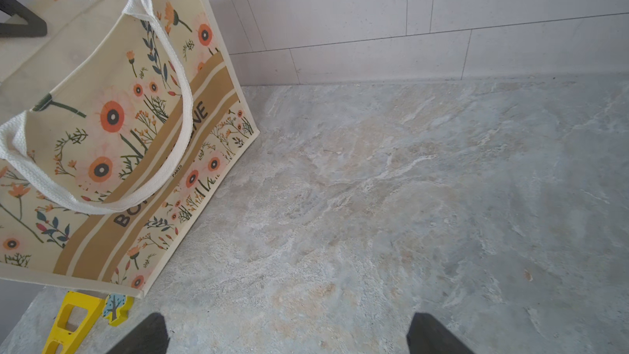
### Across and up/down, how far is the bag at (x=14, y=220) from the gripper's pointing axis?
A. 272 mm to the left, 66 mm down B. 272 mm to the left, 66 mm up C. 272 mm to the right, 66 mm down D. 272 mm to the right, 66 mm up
A. 272 mm to the left, 66 mm down

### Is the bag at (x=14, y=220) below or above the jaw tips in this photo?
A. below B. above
B. above

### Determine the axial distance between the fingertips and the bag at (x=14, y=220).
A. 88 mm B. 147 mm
B. 147 mm

